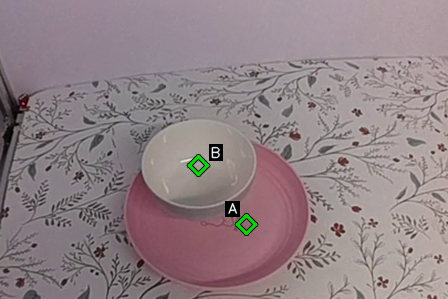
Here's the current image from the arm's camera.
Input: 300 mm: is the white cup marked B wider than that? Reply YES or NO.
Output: NO.
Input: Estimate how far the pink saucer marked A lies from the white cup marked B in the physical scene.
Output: 84 mm.
